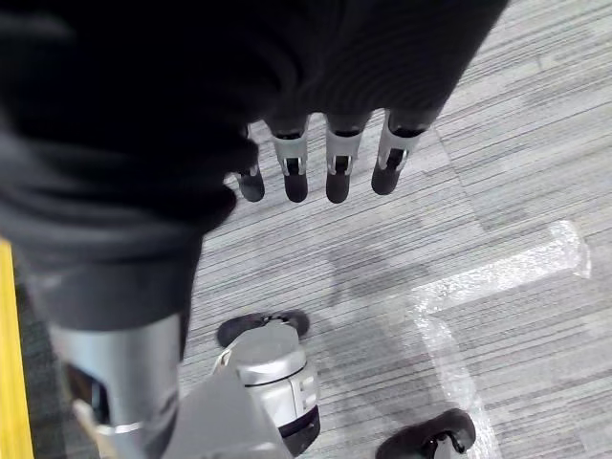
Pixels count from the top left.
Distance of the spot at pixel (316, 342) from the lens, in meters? 0.596
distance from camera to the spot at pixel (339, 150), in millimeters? 159
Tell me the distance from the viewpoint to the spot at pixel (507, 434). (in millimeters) 515
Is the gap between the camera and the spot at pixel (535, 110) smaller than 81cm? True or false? True.
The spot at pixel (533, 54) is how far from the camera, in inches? 22.8
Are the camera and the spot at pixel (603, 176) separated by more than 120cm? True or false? False.
